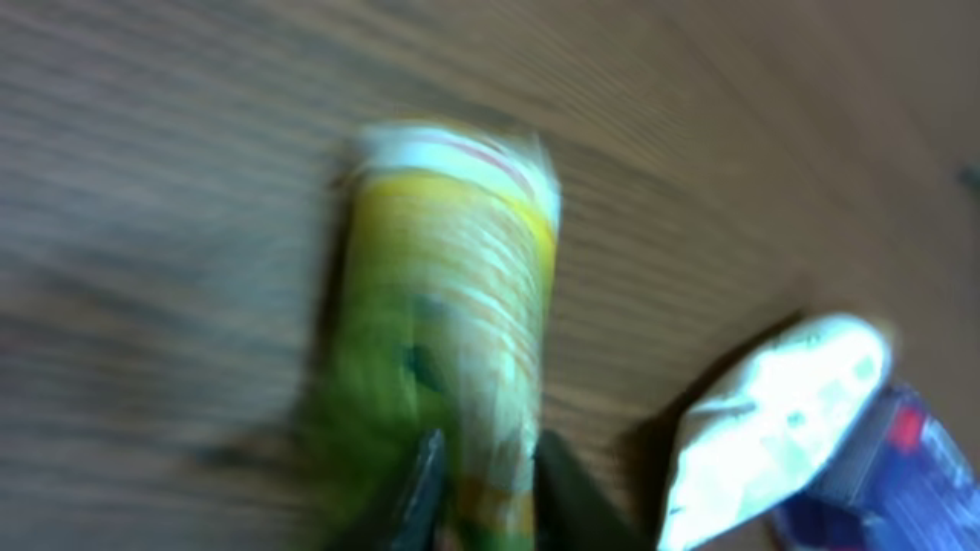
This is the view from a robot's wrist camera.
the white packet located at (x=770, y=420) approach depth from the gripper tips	4.2 in.
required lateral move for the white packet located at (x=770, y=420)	Right.
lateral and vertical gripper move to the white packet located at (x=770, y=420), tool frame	5.2 in to the right, then 3.3 in down.
